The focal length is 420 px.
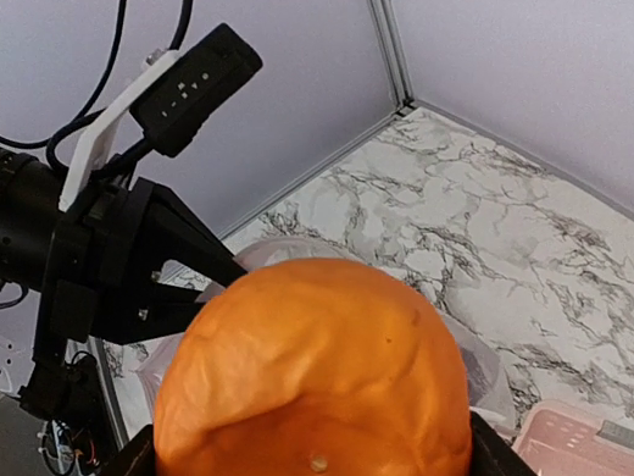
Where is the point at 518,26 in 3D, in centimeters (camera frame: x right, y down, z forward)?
(27.5, -28.3, 47.5)

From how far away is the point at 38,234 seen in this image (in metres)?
0.144

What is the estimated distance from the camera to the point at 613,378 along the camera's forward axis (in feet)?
1.153

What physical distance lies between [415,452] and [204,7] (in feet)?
2.048

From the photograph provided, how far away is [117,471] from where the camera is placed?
6.9 centimetres

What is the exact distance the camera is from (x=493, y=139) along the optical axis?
0.635 m

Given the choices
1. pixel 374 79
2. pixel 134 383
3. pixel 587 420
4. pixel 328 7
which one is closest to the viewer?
pixel 587 420

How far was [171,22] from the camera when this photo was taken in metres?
0.522

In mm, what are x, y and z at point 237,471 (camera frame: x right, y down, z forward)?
(-15, 46, 73)

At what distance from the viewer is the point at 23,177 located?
0.147 meters

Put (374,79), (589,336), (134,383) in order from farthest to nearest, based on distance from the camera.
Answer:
(374,79) → (134,383) → (589,336)

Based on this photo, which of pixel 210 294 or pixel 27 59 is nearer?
pixel 210 294

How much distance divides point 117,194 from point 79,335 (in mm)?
60

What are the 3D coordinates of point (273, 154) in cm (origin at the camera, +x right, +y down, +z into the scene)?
(-7.5, -14.6, 72.5)

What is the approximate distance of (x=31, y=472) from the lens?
0.477 meters

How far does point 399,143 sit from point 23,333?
2.516 feet

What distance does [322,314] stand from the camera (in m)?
0.075

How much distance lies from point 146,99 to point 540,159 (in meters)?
0.618

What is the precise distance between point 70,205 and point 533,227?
0.525m

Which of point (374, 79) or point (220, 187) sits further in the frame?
point (374, 79)

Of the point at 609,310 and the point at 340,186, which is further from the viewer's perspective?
the point at 340,186

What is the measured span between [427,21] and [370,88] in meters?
0.182

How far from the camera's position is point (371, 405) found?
0.236 feet
